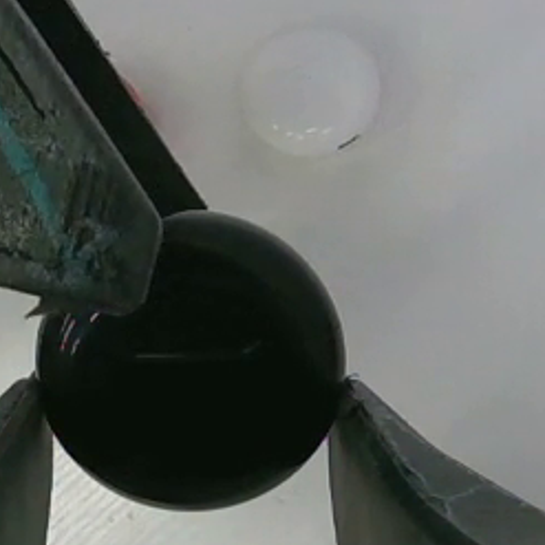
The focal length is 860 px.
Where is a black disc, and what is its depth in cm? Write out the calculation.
Location: (188, 400)
Edges: (83, 466), (315, 276)
Size in pixels = sqrt((315 - 83)^2 + (466 - 276)^2) = 300 px
True size ≈ 4.6 cm
Depth = focal length * true size / size in pixels = 860 * 4.6 / 300 = 13.2 cm
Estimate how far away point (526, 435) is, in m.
0.276
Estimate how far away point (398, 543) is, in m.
0.093
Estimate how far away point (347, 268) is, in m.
0.301
